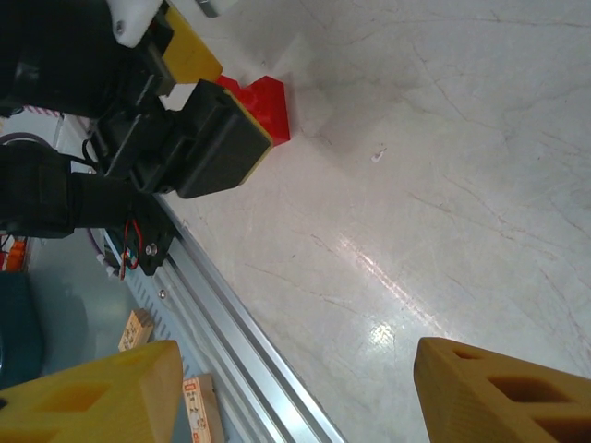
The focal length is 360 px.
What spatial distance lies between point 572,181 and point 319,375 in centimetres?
19.0

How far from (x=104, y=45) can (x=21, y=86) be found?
0.04 meters

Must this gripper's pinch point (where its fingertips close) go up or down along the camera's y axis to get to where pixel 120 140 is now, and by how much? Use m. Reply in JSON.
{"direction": "up", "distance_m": 0.074}

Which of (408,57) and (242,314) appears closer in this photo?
(408,57)

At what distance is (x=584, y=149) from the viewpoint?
0.16 meters

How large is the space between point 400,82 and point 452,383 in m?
0.19

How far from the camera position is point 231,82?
0.999 feet

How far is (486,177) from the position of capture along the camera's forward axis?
0.19 meters

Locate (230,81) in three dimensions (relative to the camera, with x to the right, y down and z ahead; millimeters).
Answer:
(-51, -119, 304)

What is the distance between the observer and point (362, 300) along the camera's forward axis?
9.23 inches

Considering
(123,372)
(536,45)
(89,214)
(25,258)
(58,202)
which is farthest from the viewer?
(25,258)

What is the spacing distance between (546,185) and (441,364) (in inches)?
5.40

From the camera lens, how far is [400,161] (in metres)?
0.22

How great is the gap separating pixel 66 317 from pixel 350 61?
23.85 inches

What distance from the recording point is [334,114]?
251 millimetres

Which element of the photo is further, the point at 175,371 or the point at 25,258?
the point at 25,258

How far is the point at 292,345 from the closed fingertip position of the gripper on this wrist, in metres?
0.19

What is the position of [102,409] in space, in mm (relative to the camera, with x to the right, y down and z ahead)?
(-32, 31, 60)

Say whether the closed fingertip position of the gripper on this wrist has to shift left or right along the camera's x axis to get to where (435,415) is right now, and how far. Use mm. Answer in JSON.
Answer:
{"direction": "right", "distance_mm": 32}

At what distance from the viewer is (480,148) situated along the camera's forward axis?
19.0cm

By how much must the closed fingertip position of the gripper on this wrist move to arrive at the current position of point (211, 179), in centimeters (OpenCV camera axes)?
(-4.5, -5.9, 10.4)

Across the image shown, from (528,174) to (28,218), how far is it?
1.271 feet

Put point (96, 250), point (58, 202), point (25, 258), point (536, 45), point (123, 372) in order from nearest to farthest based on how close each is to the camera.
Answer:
point (123, 372) → point (536, 45) → point (58, 202) → point (96, 250) → point (25, 258)

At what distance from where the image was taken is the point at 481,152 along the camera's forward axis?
0.622 ft

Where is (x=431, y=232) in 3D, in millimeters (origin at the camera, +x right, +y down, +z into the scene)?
(80, 5, 206)

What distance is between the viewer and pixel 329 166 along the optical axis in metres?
0.25
